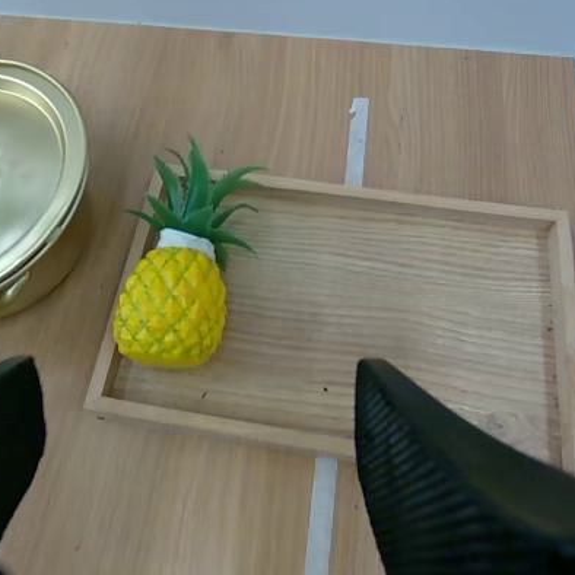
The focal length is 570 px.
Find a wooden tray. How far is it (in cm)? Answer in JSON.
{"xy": [448, 298], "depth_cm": 33.6}
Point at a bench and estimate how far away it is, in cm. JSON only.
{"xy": [448, 123], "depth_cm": 40.5}
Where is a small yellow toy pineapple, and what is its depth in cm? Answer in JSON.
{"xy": [171, 308], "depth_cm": 28.0}
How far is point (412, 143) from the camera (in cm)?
39.9
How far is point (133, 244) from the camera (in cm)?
34.6
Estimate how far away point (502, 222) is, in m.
0.350
